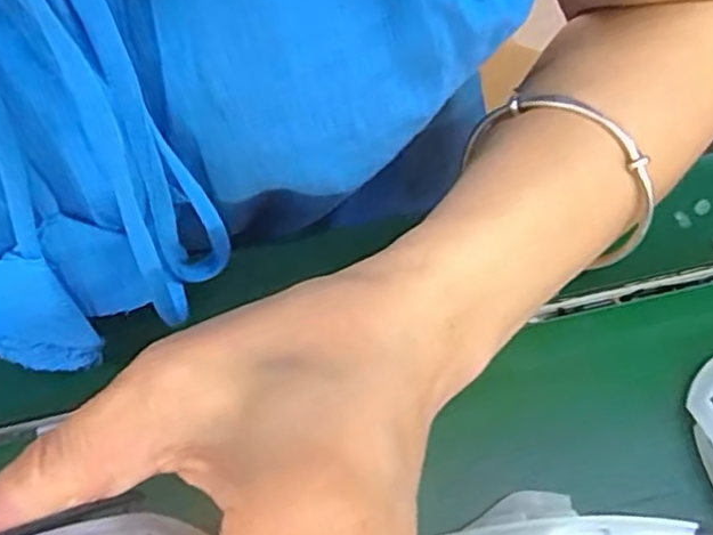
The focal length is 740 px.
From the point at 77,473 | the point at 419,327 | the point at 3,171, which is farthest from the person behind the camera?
the point at 3,171

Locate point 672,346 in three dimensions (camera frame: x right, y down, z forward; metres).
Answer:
(0.115, 0.029, 0.260)

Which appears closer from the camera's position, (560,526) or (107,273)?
(560,526)

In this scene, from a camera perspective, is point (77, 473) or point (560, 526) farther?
point (560, 526)

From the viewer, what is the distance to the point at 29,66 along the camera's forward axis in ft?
0.62

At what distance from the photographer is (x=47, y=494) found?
0.15 meters

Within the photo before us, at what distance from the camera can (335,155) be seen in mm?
219

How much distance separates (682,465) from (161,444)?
17.5 centimetres

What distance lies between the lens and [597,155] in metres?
0.23

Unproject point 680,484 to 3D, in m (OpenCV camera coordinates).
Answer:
(0.109, 0.073, 0.238)

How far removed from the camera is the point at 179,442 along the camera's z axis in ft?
0.51

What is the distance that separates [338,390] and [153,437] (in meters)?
0.04

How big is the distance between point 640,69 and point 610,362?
10.4 centimetres

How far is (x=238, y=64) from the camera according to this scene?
187 mm

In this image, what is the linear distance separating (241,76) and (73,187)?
0.06 metres

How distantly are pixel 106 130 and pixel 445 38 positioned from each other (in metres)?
0.09

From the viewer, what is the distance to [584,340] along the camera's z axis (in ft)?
0.89

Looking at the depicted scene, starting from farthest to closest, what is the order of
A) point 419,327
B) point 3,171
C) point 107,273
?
point 107,273 → point 3,171 → point 419,327

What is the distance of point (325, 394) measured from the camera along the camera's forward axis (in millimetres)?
149

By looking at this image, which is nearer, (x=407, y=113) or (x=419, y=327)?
(x=419, y=327)

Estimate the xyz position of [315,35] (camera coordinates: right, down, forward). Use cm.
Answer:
(-0.9, -5.6, 18.5)

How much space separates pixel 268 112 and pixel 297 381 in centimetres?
8.1

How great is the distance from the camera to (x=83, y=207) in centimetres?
21.9
